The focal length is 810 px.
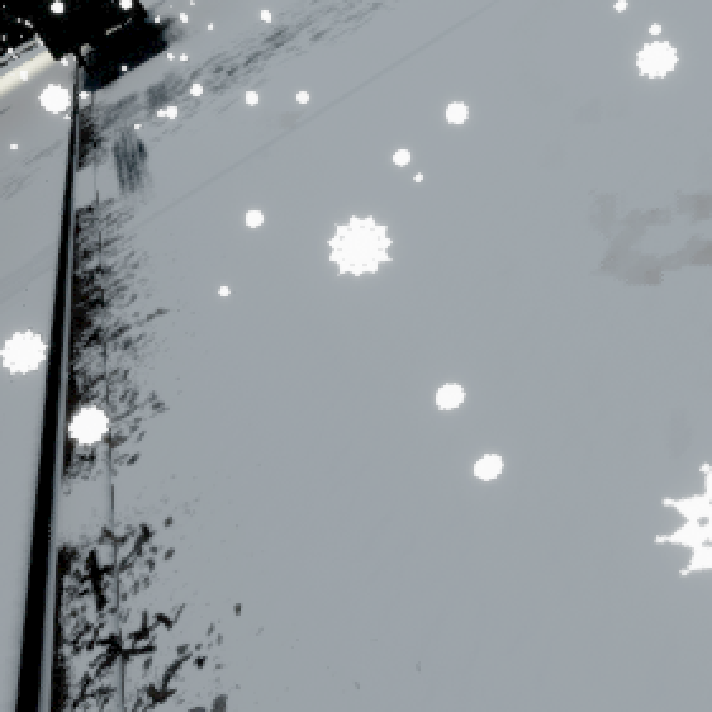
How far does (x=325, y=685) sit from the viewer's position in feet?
11.8

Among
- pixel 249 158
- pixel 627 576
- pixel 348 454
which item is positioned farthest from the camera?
pixel 249 158

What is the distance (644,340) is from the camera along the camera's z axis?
408cm

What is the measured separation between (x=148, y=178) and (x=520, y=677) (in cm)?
941

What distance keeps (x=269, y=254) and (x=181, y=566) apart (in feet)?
10.5

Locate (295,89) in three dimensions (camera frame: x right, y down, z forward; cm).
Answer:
(-88, -382, 1106)

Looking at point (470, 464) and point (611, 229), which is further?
point (611, 229)

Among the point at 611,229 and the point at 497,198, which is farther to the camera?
the point at 497,198

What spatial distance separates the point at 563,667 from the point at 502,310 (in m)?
2.17

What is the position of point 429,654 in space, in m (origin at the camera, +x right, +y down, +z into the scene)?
(0.28, 1.11, 3.45)

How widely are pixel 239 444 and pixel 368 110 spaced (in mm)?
5018

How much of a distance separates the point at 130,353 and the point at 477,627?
438 cm

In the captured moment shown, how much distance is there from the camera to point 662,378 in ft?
12.7

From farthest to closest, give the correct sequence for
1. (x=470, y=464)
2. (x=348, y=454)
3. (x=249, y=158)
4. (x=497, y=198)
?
(x=249, y=158), (x=497, y=198), (x=348, y=454), (x=470, y=464)

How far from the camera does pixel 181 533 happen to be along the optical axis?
4.78 meters

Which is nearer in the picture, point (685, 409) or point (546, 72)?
point (685, 409)

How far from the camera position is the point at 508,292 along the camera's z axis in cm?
494

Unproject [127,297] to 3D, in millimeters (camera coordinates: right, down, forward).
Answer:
(-2237, -620, 7967)

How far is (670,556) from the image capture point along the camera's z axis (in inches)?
127

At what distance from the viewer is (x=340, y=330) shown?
556cm

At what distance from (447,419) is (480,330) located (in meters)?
0.69

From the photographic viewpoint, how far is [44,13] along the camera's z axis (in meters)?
19.7

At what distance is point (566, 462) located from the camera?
150 inches
